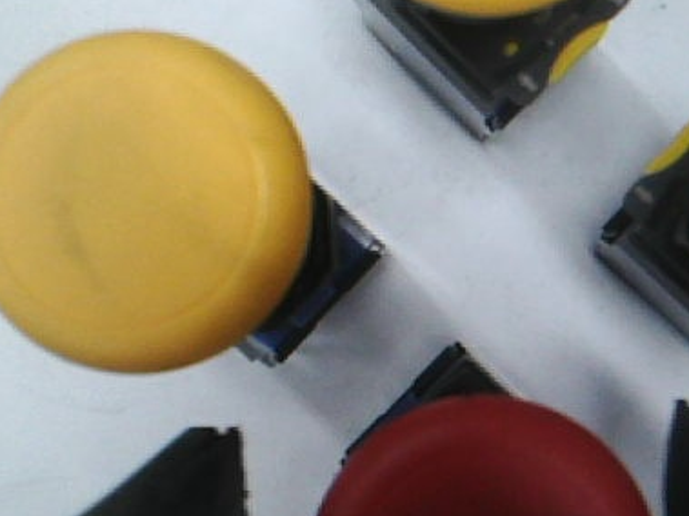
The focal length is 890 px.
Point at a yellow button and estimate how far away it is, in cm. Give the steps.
Pixel: (137, 198)
Opposite edges: (138, 33), (138, 369)
Apparent size = 369 - 33 = 336 px
True size ≈ 3.7 cm
Depth = focal length * true size / apparent size = 890 * 3.7 / 336 = 9.8 cm
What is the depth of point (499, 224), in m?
0.169
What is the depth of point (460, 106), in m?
0.156
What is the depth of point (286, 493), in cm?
16.8
